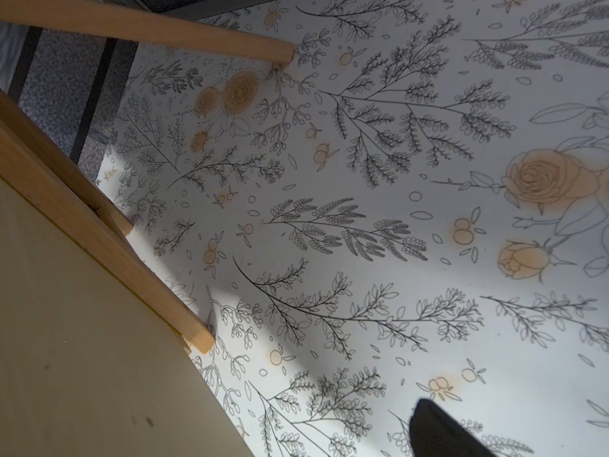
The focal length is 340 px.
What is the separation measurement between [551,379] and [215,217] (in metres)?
0.222

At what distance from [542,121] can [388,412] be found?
0.161 meters

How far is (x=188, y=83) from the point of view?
336 mm

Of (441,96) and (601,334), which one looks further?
(441,96)

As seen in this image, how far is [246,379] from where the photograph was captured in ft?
0.764

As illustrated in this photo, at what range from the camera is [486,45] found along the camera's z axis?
0.217 m

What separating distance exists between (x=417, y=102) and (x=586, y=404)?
160mm

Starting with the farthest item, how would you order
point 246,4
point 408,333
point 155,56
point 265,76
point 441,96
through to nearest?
1. point 155,56
2. point 246,4
3. point 265,76
4. point 441,96
5. point 408,333

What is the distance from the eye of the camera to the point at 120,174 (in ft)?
1.168

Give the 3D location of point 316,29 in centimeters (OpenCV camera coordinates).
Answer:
(0.7, -14.8, 27.5)

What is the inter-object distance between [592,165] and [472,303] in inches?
3.10

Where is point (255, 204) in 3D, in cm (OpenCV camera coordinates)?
(-4.0, -1.8, 26.3)

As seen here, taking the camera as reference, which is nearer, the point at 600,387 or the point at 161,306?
the point at 600,387

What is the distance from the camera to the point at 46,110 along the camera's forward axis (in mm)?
362

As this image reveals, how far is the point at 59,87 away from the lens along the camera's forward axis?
0.371 metres

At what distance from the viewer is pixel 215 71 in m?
0.319

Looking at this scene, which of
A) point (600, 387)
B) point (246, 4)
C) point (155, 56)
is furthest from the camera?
point (155, 56)

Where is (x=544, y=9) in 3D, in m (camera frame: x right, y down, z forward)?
(0.124, -0.109, 0.209)

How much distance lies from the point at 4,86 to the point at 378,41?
393 millimetres

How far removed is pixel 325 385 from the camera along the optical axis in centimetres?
21.1

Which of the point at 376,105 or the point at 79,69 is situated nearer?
the point at 376,105

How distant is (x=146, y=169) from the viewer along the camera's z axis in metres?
0.336

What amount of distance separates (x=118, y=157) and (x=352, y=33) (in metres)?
0.279
